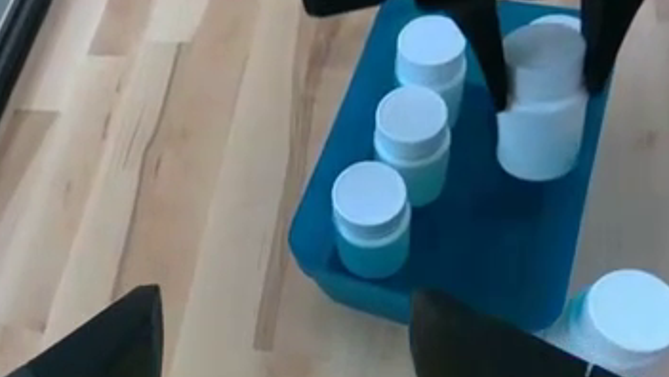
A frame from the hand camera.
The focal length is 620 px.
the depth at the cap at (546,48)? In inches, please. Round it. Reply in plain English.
Seen from the camera, the cap at (546,48) lies at a depth of 12 in.

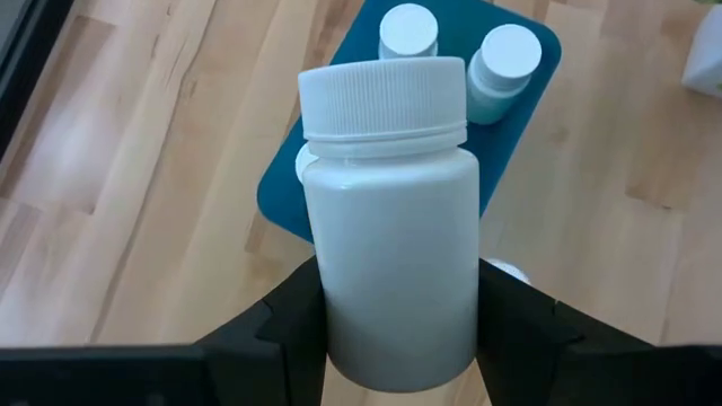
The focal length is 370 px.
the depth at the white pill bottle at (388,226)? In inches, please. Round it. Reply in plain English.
Seen from the camera, the white pill bottle at (388,226) lies at a depth of 3 in.

